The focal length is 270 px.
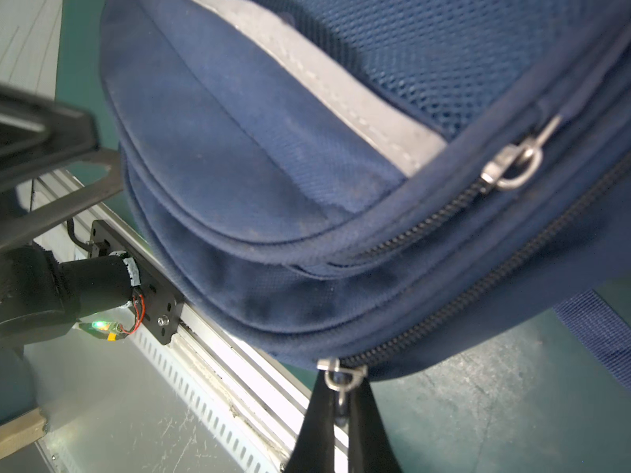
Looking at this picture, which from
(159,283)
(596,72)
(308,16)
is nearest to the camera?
(596,72)

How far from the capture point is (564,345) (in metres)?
0.154

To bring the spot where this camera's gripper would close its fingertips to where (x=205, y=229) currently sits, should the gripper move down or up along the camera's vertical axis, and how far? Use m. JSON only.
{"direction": "up", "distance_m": 0.052}

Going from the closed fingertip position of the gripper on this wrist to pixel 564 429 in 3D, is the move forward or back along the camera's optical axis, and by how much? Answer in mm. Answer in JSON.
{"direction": "forward", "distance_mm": 62}

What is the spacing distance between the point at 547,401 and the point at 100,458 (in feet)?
2.126

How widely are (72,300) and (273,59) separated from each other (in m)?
0.346

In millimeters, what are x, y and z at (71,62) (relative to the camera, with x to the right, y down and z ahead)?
(-356, -237, 404)

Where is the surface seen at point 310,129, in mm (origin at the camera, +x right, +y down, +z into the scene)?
(-1, -26, 68)

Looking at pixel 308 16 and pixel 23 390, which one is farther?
pixel 23 390

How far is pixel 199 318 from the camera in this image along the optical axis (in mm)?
318

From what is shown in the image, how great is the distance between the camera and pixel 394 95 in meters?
0.061

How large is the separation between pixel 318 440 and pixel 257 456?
29.2 cm

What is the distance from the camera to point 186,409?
1.126ft

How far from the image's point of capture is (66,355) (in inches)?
19.86

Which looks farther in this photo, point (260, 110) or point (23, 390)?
point (23, 390)

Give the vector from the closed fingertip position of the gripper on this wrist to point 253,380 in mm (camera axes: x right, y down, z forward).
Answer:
(-70, 92, 190)

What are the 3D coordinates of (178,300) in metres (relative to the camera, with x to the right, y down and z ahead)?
(-0.159, 0.070, 0.319)

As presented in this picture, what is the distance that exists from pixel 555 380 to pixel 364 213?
0.190 metres

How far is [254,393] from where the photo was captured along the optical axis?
0.289 meters

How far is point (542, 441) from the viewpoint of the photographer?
6.45 inches

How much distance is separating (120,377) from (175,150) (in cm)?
46.4

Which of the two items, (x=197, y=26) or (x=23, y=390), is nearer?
(x=197, y=26)

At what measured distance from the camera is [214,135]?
89mm

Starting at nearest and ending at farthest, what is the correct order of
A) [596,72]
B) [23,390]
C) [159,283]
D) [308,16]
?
[596,72]
[308,16]
[159,283]
[23,390]

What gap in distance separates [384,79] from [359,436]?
81mm

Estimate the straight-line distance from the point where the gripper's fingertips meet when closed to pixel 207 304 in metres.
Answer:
0.053

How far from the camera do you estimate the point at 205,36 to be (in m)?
0.092
